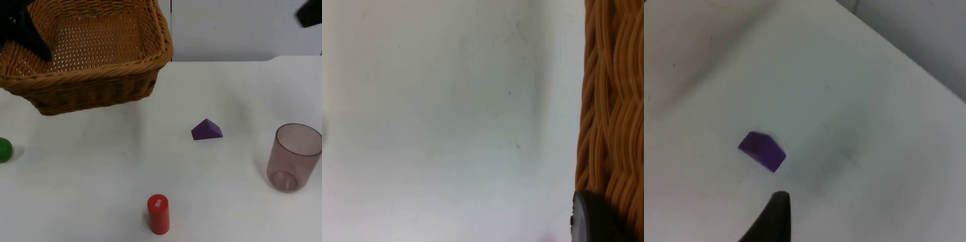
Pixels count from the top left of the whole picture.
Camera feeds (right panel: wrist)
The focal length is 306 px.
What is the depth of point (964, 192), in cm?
43.0
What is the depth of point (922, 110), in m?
0.469
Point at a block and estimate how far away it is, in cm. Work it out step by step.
Location: (762, 151)
Edge pixels: (745, 136), (782, 162)
Size in the image = sqrt((782 - 745)**2 + (162 - 136)**2) = 45 px
Physical size ~ 5.8 cm
Distance = focal length * physical size / size in the image = 306 * 5.8 / 45 = 39.4 cm
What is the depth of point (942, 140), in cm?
45.5
